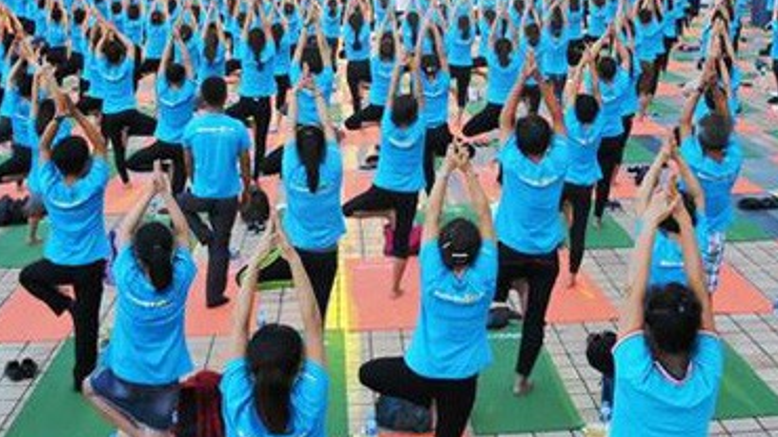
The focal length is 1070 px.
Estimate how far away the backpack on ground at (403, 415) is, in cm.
646.9
